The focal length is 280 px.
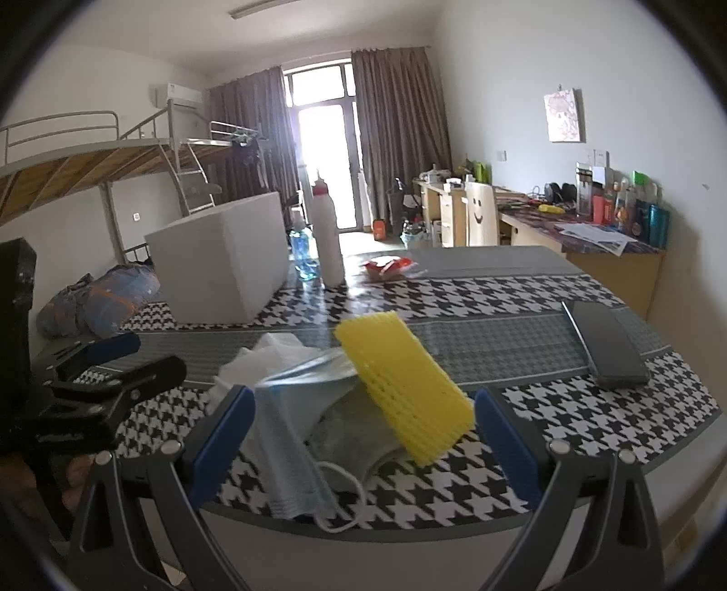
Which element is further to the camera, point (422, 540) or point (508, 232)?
point (508, 232)

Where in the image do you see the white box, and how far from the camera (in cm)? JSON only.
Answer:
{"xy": [223, 264], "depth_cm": 33.6}

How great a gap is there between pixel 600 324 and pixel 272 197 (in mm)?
517

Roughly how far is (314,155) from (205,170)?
1.628 metres

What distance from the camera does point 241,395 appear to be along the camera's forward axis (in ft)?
0.305

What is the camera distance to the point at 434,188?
6.788 feet

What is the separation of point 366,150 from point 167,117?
8.838 feet

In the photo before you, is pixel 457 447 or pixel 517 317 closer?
pixel 457 447

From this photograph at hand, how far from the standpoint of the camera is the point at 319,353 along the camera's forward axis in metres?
0.222

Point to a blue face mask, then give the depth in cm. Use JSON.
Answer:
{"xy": [286, 446], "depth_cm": 14.0}

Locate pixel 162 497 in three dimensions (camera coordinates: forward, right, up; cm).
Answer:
(4.2, -4.9, -4.5)

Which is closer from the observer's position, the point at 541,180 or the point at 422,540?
the point at 422,540

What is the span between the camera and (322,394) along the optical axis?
6.96 inches

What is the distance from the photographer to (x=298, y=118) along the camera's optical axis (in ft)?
10.493

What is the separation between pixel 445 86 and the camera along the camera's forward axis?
8.559 ft

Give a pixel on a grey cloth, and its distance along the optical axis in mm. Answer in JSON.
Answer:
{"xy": [355, 437], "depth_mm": 169}

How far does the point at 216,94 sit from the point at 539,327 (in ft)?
15.685

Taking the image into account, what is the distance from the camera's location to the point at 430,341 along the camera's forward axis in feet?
0.981

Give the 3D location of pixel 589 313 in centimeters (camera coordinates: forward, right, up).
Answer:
(27.3, 29.1, -0.4)

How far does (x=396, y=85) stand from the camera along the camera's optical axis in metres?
2.822
